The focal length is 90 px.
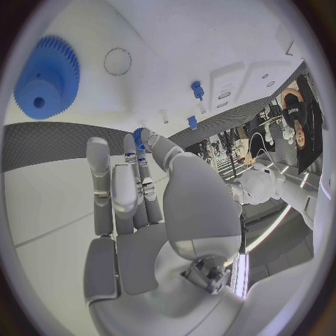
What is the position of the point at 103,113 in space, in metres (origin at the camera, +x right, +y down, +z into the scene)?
(-0.083, -0.060, 0.105)

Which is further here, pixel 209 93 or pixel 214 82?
pixel 209 93

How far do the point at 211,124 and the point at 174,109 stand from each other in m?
0.233

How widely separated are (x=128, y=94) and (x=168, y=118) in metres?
0.110

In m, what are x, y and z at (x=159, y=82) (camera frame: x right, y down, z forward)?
(-0.005, -0.081, 0.094)

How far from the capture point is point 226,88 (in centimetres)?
11.5

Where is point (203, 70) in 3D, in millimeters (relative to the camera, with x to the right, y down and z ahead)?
(48, -97, 87)

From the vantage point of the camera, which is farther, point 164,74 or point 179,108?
point 179,108

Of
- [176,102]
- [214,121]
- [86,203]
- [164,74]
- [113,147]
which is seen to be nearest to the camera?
[164,74]

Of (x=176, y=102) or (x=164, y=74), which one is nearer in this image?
(x=164, y=74)

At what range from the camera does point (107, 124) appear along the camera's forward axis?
0.437ft

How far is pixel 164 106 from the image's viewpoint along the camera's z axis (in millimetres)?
143

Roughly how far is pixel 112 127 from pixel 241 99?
0.288 m

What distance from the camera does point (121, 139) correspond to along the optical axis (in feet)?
0.694

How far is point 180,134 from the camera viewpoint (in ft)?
1.109

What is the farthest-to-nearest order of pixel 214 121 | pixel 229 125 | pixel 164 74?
pixel 229 125, pixel 214 121, pixel 164 74

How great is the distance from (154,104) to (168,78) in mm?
45

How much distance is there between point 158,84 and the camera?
0.316 ft

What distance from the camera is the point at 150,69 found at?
0.074 metres

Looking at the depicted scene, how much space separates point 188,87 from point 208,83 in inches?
1.33

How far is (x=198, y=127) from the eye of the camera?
12.59 inches

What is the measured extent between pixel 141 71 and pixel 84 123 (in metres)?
0.100

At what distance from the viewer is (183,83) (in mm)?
105
